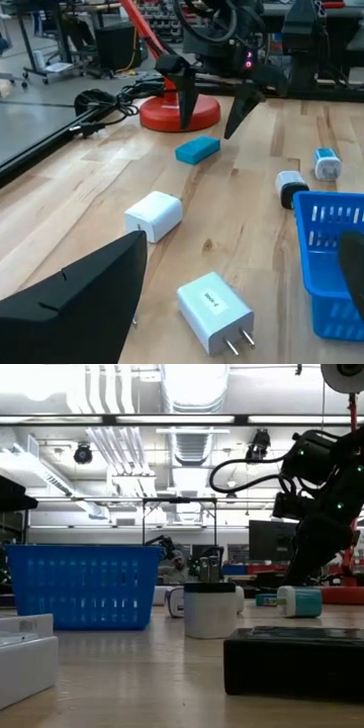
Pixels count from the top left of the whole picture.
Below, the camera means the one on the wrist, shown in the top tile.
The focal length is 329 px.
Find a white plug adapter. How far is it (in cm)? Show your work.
Position in the image: (214, 310)
Edge pixels: (195, 279), (236, 342)
Size in pixels = √((236 − 195)² + (342 − 279)²) = 75 px
Physical size ≈ 5.1 cm
Distance from the camera = focal length × physical size ÷ size in pixels = 329 × 5.1 ÷ 75 = 22.4 cm
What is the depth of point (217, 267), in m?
0.282
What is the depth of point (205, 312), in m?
0.217
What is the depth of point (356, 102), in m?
0.665
